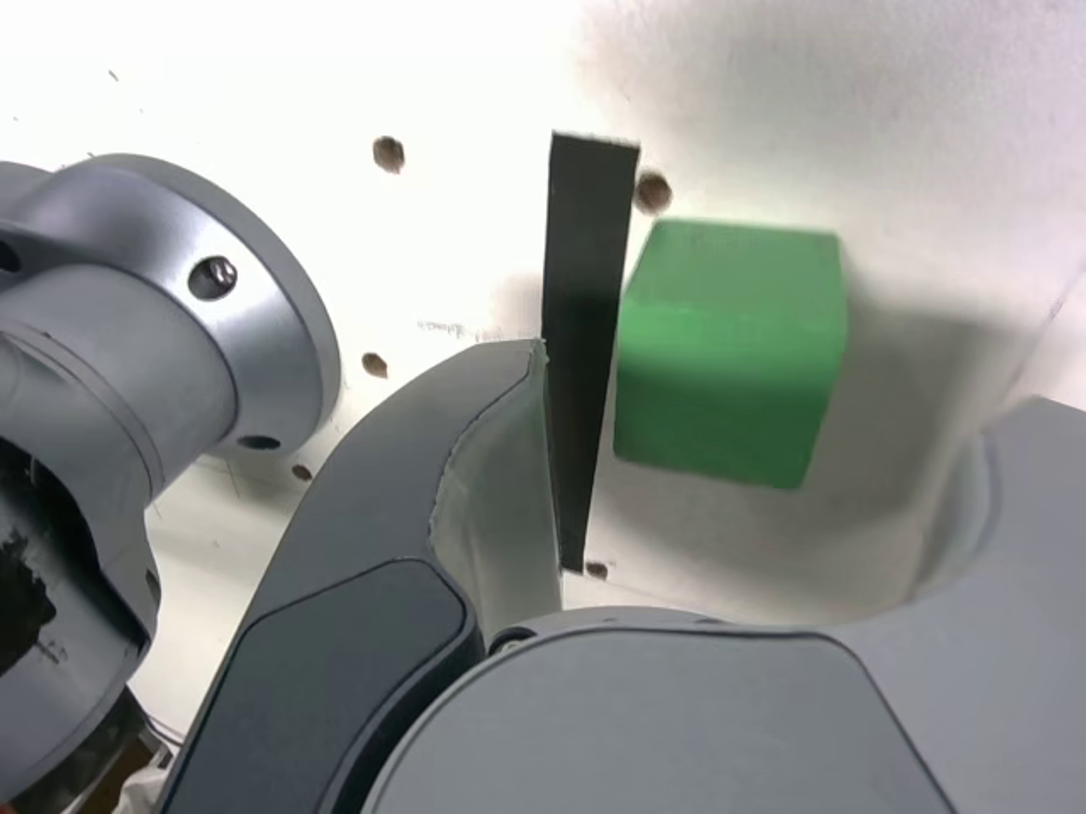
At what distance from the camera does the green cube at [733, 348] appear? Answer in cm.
12 centimeters.
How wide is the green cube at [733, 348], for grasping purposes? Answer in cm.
4 centimeters.
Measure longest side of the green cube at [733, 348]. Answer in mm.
55 millimeters.
